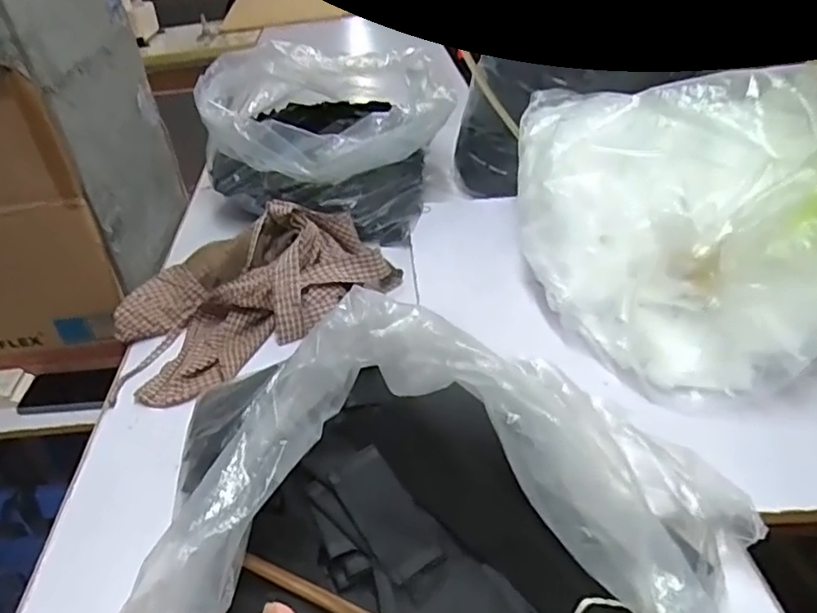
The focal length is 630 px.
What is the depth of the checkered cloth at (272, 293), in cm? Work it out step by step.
Opposite edges: (107, 403), (379, 250)
Actual span ≈ 41.8 cm
Span in the image = √((379 - 107)² + (403 - 250)²) = 312 px
Depth = focal length · actual span / span in the image = 630 · 41.8 / 312 = 84.4 cm
